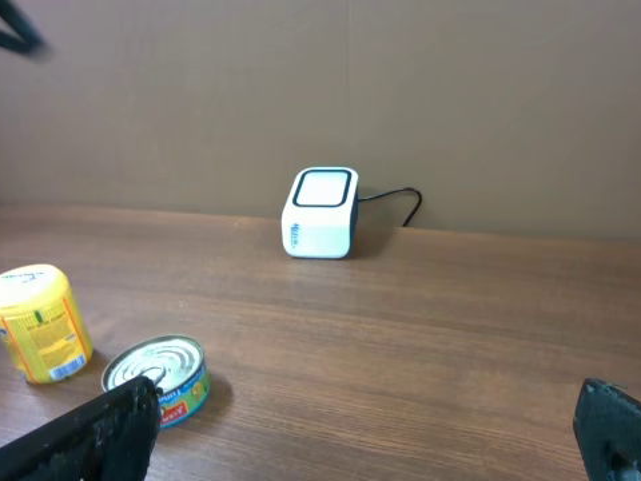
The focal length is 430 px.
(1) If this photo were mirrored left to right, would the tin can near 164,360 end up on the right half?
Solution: Yes.
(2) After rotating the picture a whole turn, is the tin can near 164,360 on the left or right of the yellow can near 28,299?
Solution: Right.
